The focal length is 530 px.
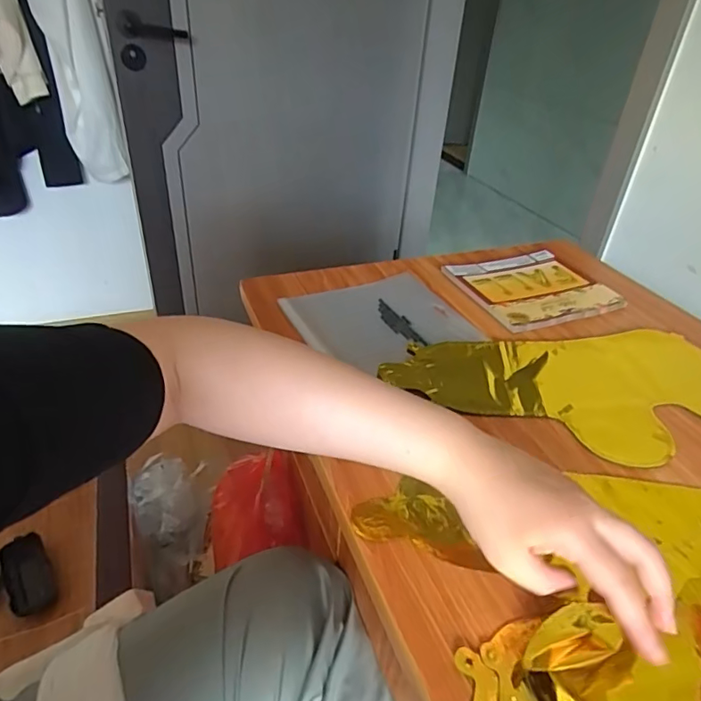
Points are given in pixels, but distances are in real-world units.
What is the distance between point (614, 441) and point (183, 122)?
136.2 centimetres

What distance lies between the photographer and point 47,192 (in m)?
1.566

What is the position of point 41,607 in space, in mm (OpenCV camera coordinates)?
(-390, 324, 662)

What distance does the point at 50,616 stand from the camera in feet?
2.167

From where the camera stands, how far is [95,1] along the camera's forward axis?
1.136 m

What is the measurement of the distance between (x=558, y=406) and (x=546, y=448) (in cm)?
7.2

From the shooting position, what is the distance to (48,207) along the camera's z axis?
1595 millimetres

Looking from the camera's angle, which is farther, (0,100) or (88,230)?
(88,230)

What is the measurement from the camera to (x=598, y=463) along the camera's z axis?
0.469m

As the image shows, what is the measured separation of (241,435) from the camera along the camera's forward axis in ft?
1.296

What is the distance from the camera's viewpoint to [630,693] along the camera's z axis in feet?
1.039

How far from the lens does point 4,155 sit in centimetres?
143.0

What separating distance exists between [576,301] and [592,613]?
1.528 feet

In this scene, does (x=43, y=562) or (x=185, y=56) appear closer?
(x=43, y=562)

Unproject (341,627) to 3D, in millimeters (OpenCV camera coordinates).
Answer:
(-9, 259, 491)

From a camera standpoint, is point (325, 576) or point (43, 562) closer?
point (325, 576)

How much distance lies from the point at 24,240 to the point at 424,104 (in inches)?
53.66

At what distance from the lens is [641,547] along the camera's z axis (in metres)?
0.318

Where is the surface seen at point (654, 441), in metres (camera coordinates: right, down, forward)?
(0.284, 0.085, 0.491)

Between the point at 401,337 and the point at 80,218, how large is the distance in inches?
56.02

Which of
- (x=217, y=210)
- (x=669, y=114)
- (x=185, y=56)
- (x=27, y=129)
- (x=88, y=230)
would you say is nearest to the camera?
(x=669, y=114)

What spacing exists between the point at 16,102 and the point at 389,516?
1453 mm

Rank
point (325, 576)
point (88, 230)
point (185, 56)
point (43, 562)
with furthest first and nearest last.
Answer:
point (88, 230)
point (185, 56)
point (43, 562)
point (325, 576)
